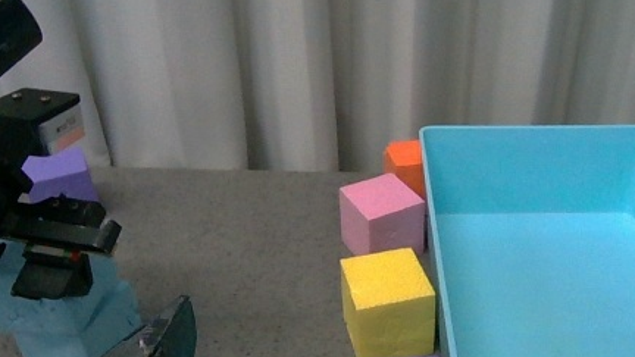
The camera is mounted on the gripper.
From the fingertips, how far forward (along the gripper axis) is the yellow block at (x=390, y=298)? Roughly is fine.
About 0.25 m.
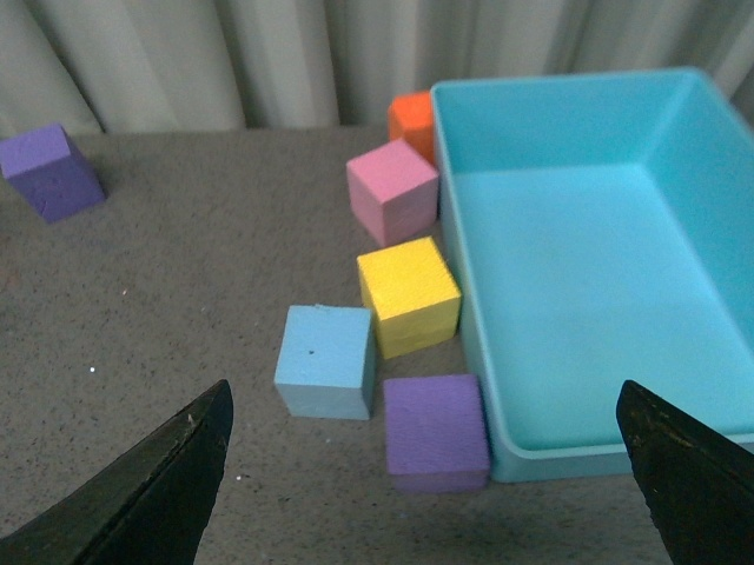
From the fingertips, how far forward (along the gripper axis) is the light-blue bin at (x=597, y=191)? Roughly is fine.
About 0.37 m.
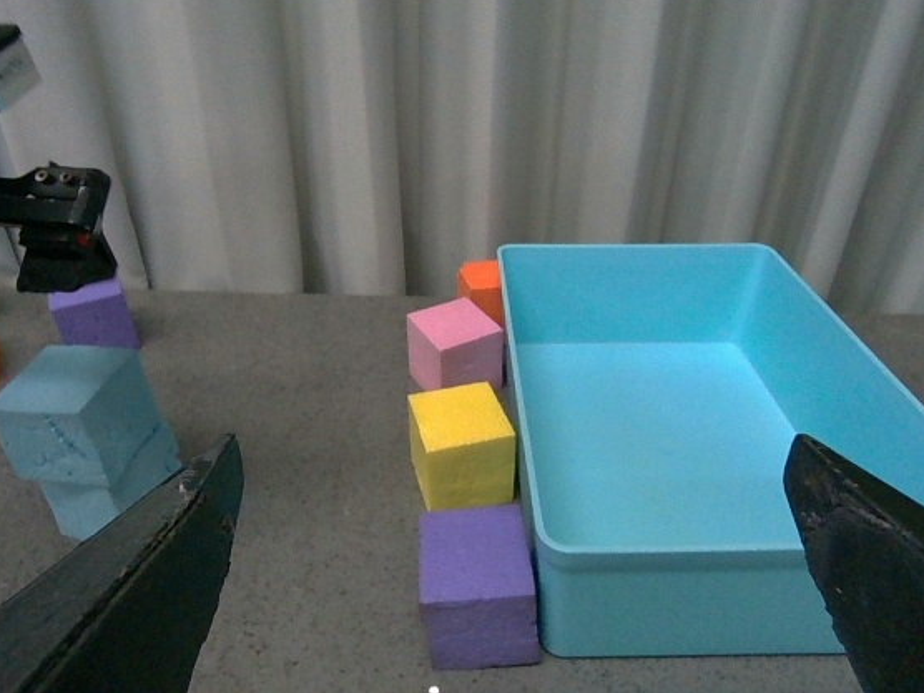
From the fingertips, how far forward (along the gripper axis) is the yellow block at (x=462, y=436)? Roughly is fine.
About 0.25 m.
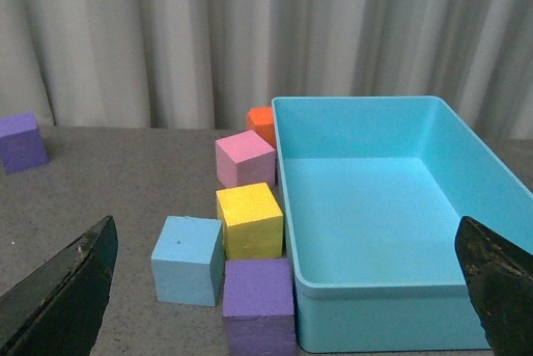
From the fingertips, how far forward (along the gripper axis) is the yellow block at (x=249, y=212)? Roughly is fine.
About 0.26 m.
